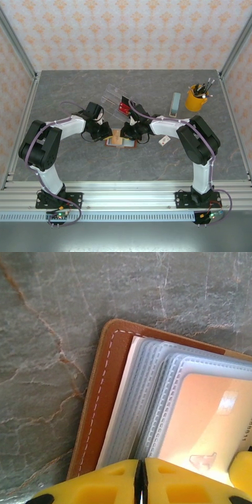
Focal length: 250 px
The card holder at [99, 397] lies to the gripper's left.
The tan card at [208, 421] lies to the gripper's right.
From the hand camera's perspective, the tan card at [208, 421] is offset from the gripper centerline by 0.014 metres up.
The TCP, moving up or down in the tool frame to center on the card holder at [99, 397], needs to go 0.031 metres up.
